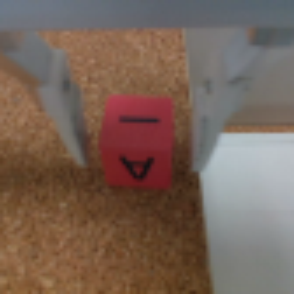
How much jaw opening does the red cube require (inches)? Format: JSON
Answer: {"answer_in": 1.2}
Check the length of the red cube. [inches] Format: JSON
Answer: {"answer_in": 1.8}
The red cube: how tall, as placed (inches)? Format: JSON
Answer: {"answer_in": 1.4}
